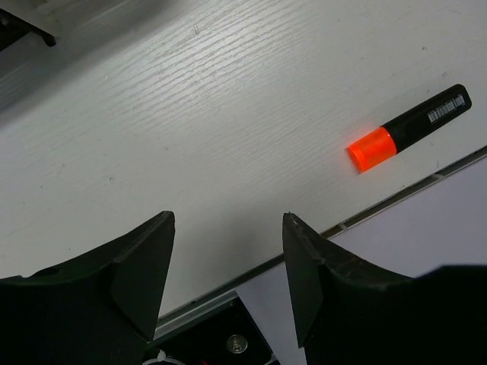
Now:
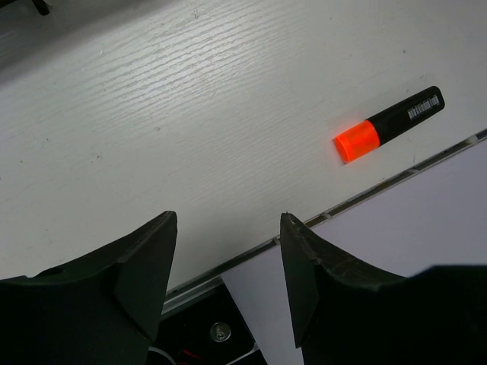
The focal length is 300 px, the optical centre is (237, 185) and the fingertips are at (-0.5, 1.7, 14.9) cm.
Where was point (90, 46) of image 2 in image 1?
[96, 72]
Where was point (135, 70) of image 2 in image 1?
[139, 92]
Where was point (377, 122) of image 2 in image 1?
[393, 129]
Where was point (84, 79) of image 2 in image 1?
[93, 105]
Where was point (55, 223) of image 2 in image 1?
[76, 242]
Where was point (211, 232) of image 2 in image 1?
[224, 247]
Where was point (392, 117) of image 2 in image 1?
[409, 122]
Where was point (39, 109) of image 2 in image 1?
[54, 137]
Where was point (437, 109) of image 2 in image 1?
[463, 110]
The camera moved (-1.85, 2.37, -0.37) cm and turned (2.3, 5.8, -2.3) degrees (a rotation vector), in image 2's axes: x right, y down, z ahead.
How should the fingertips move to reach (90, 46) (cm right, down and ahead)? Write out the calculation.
Match in image 1: (96, 72)
Lens distortion: small
With the camera's turn undone = (96, 72) rotated by (-2.3, -5.8, 2.3) degrees = (64, 74)
Shift in y = 74 - 46 = 28 px
Pixels from centre = 74 - 185 = -111 px
Depth = (focal length * move down - pixels from centre * move ahead) / shift = (300 * 2.37 - (-111) * (-0.37)) / 28 = (711 - 41.07) / 28 = 669.93 / 28 = 23.9 cm
Right of the camera ~ -11.9 cm
Down from the camera ~ -11.2 cm
From the fingertips = (right, down, depth) - fingertips = (-11.9, -11.2, 23.9) - (-0.5, 1.7, 14.9) = (-11.4, -12.9, 9.0) cm
Between the fingers? no
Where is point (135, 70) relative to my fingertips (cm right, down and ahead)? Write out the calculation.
Match in image 1: (139, 92)
Lens distortion: small
With the camera's turn undone = (139, 92) rotated by (-2.3, -5.8, 2.3) degrees = (109, 97)
Shift in y = 97 - 70 = 27 px
Pixels from centre = 97 - 185 = -88 px
Depth = (focal length * move down - pixels from centre * move ahead) / shift = (300 * 2.37 - (-88) * (-0.37)) / 27 = (711 - 32.56) / 27 = 678.44 / 27 = 25.1 cm
Right of the camera ~ -8.7 cm
Down from the camera ~ -9.7 cm
From the fingertips = (right, down, depth) - fingertips = (-8.7, -9.7, 25.1) - (-0.5, 1.7, 14.9) = (-8.2, -11.4, 10.2) cm
Between the fingers? no
